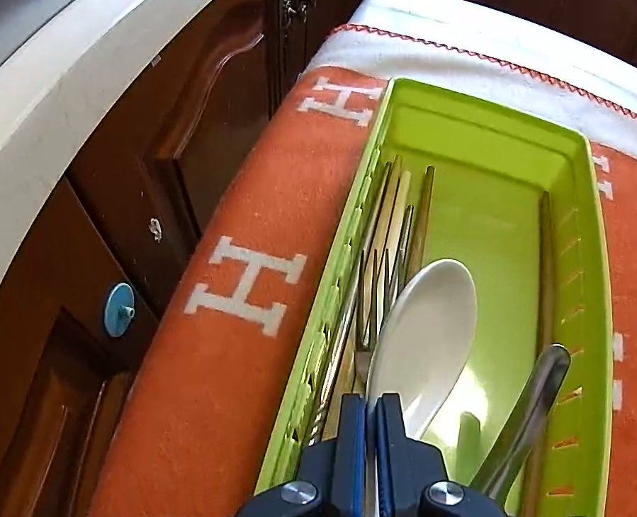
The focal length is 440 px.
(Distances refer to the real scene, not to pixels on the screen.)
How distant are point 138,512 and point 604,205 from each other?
31.1 cm

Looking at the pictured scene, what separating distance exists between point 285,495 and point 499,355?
0.14 meters

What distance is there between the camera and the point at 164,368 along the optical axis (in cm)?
17.9

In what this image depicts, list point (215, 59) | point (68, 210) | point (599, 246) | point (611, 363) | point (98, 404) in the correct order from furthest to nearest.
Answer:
point (215, 59) → point (98, 404) → point (68, 210) → point (599, 246) → point (611, 363)

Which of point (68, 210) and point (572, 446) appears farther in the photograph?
point (68, 210)

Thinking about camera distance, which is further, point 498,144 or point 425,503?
point 498,144

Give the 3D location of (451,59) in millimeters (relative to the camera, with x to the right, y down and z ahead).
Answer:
(103, -163, 316)

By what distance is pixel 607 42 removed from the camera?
717mm

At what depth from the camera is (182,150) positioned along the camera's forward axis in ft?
1.08

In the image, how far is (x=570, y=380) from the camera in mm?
156

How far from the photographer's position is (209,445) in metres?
0.16

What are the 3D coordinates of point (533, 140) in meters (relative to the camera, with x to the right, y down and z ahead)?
(0.120, -0.070, 0.220)

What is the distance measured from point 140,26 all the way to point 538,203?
0.24m

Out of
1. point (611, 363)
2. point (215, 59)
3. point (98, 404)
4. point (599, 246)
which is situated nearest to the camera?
point (611, 363)

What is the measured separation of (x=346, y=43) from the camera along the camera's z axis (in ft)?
1.05

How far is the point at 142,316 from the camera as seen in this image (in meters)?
0.29

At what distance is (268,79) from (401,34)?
19.8 cm

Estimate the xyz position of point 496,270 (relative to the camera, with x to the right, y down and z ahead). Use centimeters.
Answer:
(9.0, 0.5, 20.8)

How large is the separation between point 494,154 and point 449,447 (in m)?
0.17

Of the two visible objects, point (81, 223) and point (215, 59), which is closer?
point (81, 223)

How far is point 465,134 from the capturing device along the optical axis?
0.23 m

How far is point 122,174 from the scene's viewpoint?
24.4 centimetres

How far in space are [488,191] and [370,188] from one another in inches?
3.13
